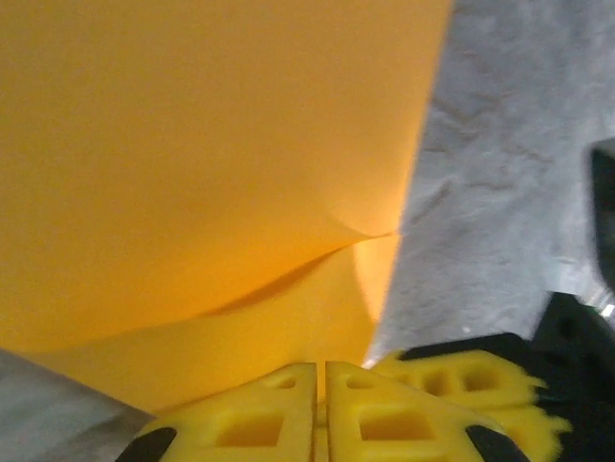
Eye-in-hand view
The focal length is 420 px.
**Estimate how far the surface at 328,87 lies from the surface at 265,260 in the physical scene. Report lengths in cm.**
3.9 centimeters.

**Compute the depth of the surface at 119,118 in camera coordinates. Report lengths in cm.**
6.1 centimeters.

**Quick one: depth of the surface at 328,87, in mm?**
88 millimeters.

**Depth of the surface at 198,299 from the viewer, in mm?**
81 millimeters.

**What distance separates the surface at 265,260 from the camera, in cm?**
8.9 centimeters.

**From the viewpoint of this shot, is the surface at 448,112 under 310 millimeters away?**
Yes.

